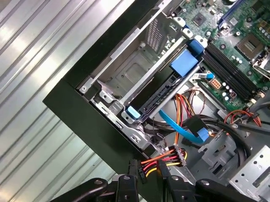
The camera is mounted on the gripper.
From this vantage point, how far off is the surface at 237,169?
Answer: 0.196 metres.
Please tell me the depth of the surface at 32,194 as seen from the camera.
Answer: 0.358 metres.
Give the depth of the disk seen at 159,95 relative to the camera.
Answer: 0.201 metres.
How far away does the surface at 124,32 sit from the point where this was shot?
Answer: 0.179 metres.
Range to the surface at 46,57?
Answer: 0.355 metres.
